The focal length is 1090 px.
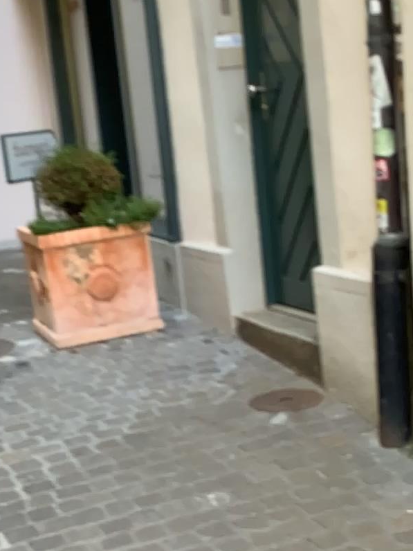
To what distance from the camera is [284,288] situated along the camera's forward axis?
4912mm

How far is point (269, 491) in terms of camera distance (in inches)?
132

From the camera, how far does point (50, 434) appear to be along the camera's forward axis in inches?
158

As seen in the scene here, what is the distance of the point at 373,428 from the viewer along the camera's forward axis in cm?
372

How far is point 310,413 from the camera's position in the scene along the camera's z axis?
3951 mm

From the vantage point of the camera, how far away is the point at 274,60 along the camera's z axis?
4.93 meters

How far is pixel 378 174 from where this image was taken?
356 centimetres
